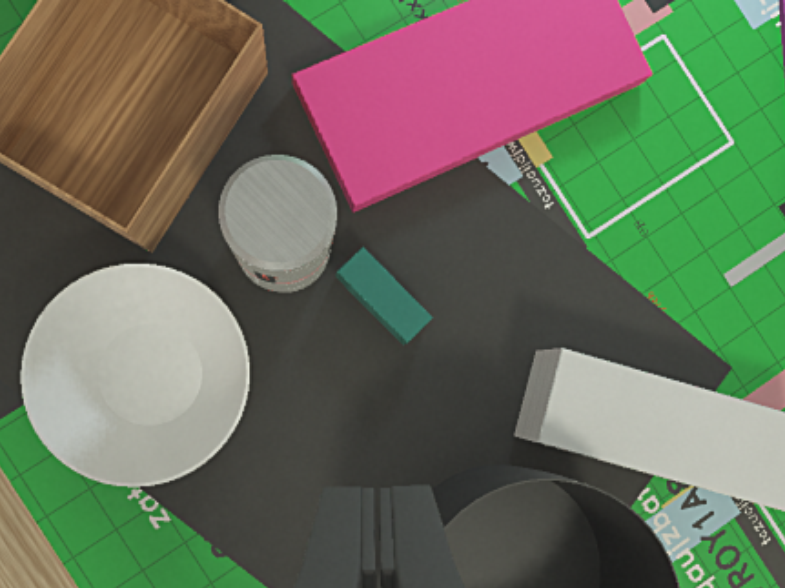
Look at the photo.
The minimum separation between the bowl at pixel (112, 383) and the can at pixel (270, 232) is 2.4 cm.
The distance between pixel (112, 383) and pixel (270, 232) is 18.4 cm.
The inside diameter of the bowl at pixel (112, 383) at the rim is 13.8 cm.
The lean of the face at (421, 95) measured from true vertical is 90 deg.
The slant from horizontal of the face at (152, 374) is 0 deg.
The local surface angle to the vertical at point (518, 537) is 90 deg.
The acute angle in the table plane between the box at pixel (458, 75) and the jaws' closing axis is 24 deg.
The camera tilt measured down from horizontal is 81 deg.
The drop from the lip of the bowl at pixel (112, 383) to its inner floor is 4.3 cm.
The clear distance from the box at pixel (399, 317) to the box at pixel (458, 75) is 2.9 cm.
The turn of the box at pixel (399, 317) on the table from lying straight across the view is 45 deg.
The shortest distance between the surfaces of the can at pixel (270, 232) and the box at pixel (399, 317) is 0.9 cm.
